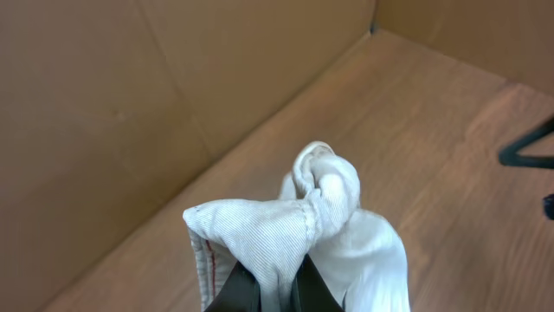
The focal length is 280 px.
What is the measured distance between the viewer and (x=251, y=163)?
637mm

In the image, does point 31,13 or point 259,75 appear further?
point 259,75

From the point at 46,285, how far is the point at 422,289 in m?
0.64

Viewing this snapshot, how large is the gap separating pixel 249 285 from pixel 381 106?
28.01 inches

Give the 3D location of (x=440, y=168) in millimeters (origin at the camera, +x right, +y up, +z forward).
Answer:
(344, -24, 597)

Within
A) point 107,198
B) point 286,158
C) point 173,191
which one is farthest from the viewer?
point 286,158

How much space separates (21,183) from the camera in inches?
13.81

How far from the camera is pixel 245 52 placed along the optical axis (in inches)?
20.91

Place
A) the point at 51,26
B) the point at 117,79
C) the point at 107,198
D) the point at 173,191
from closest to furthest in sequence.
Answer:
the point at 51,26
the point at 117,79
the point at 107,198
the point at 173,191

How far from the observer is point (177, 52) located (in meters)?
0.42

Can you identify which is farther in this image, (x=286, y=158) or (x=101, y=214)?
(x=286, y=158)

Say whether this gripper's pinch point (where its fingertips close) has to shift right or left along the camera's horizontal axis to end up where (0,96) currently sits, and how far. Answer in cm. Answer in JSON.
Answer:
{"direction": "left", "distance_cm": 28.8}

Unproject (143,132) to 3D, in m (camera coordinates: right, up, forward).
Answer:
(-0.219, 0.040, 0.453)

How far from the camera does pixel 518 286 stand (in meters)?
0.46

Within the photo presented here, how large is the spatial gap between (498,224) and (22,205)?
2.525 ft

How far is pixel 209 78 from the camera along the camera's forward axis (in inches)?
19.70

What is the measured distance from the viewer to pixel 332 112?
0.71m

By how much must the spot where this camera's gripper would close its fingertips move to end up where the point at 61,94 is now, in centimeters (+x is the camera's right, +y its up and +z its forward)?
(-25.7, 10.8, 23.5)

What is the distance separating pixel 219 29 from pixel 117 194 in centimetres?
32.8

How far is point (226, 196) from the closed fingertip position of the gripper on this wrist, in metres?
0.52

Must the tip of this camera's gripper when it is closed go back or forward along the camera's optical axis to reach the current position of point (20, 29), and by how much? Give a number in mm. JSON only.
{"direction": "forward", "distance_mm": 178}

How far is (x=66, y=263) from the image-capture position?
18.91 inches

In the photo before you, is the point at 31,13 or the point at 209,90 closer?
the point at 31,13

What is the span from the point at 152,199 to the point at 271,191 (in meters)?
0.24

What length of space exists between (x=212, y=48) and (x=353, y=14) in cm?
46.6

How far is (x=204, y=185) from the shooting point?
24.18 inches

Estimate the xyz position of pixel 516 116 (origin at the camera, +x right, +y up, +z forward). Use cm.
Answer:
(56.4, 9.6, 66.0)
